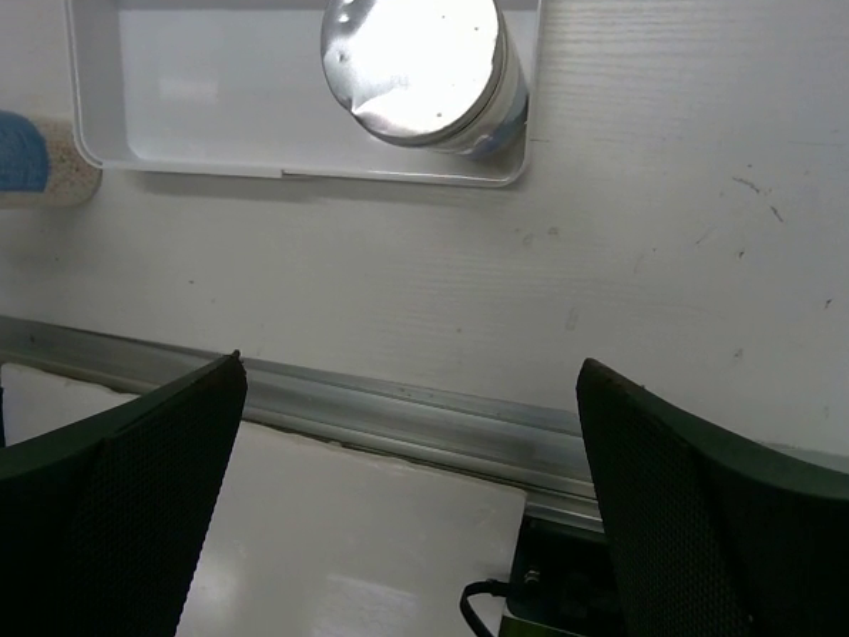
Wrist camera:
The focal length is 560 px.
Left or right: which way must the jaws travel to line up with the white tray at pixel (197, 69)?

left

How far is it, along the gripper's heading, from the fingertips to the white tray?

around 24.8 cm

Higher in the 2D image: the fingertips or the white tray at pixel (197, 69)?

the white tray at pixel (197, 69)

